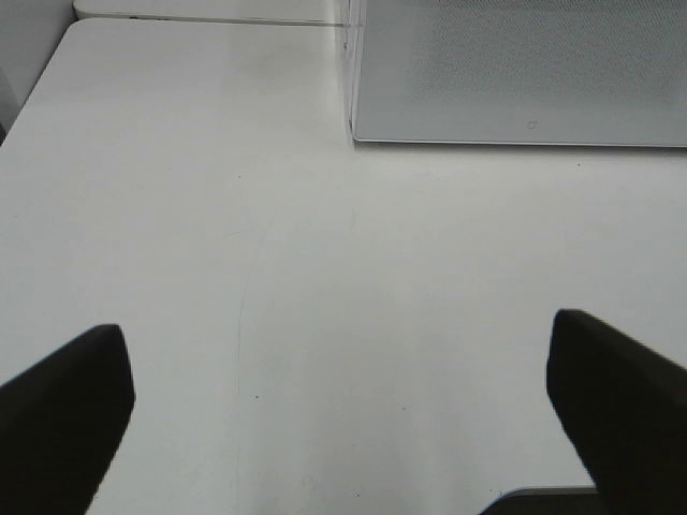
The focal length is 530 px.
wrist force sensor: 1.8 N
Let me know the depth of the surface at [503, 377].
It's about 390 mm away.
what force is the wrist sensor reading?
the wrist force sensor reads 1.8 N.
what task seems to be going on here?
no clear task, the gripper is just open over a bare surface
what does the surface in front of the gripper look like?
it's a plain, pale white surface with a few faint scratches and specks.
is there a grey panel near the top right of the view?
yes, there is
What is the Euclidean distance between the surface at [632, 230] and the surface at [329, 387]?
That's roughly 314 mm.
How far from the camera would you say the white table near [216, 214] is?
About 477 mm.
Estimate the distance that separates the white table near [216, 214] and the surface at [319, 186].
That's roughly 99 mm.
